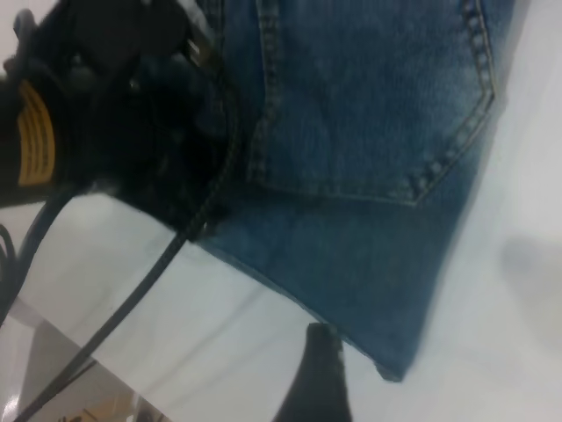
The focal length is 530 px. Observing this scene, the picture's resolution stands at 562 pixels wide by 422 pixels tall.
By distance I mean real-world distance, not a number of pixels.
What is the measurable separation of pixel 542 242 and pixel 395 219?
76mm

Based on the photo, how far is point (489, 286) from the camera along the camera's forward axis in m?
0.30

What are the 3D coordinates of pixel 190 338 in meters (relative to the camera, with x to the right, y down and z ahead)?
(-0.065, 0.094, 0.409)

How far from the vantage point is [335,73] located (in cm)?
32.1

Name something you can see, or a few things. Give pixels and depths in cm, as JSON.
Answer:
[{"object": "pocket", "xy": [369, 98], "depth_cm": 31.1}]

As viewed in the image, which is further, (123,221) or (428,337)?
(123,221)

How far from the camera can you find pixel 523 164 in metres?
0.28

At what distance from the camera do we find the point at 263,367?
375 mm

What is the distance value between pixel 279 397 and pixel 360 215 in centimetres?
14.3

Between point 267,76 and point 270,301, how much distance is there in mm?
151

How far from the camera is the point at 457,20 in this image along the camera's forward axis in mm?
285

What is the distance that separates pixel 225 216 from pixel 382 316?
12.5 centimetres

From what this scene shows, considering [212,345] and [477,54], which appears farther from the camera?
[212,345]

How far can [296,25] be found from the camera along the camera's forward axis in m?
0.33

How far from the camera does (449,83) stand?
29.1cm

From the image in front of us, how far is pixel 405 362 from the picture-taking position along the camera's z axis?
0.32m

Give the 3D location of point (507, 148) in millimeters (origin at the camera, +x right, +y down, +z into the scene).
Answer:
(124, -36, 287)
